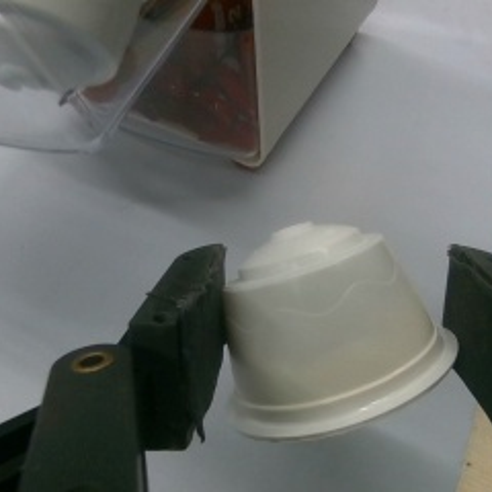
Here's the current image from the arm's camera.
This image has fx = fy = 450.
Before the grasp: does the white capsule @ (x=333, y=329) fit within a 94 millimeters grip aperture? yep
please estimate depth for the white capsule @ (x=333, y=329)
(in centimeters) 8.3
